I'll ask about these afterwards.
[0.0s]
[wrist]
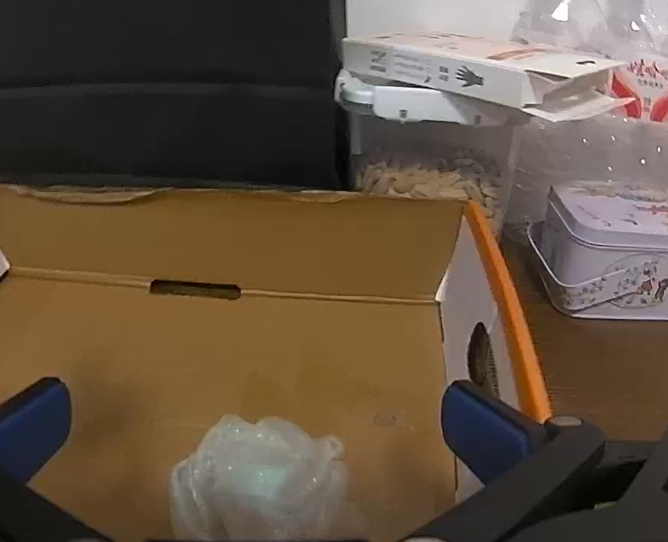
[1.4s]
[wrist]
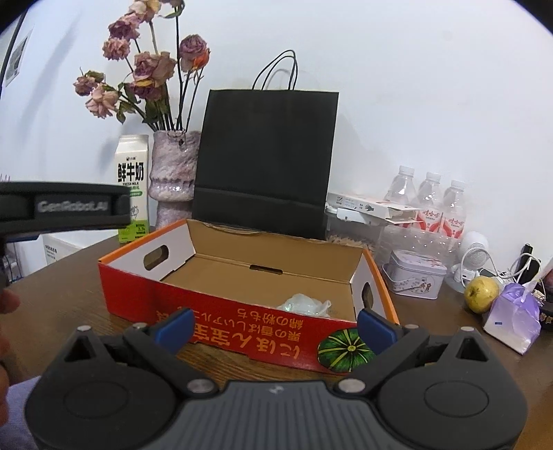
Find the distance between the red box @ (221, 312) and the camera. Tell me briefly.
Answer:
The red box @ (221, 312) is at a depth of 0.226 meters.
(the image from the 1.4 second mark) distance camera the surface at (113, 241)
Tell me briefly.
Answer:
The depth of the surface at (113, 241) is 0.492 meters.
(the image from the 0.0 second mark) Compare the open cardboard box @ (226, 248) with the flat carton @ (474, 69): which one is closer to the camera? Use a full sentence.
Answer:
Checking the open cardboard box @ (226, 248) against the flat carton @ (474, 69), the one with less depth is the flat carton.
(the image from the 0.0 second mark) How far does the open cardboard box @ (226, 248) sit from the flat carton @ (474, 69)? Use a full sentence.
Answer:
The flat carton @ (474, 69) and the open cardboard box @ (226, 248) are 0.174 meters apart.
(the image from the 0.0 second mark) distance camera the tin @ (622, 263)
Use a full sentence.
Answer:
In camera coordinates, the tin @ (622, 263) has a depth of 0.319 meters.
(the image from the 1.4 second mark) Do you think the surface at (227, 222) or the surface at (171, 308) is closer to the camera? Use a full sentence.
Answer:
Of the surface at (227, 222) and the surface at (171, 308), the shallower in depth is the surface at (171, 308).
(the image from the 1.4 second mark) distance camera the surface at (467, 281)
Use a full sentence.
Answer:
The photo places the surface at (467, 281) at a depth of 0.440 meters.
